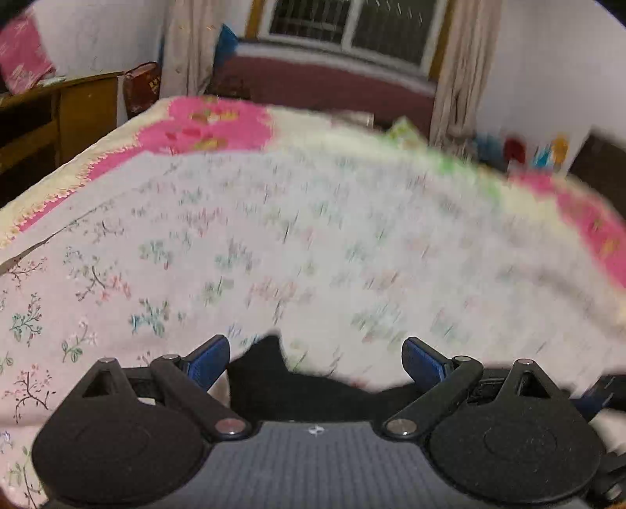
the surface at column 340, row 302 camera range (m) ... 0.23
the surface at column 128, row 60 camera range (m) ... 1.21
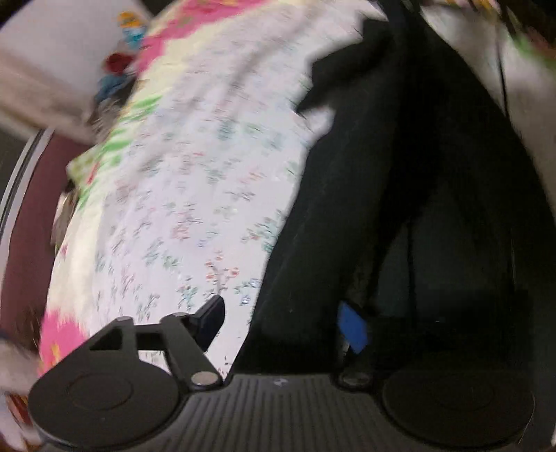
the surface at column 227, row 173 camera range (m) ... 0.32
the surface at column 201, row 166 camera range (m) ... 0.36
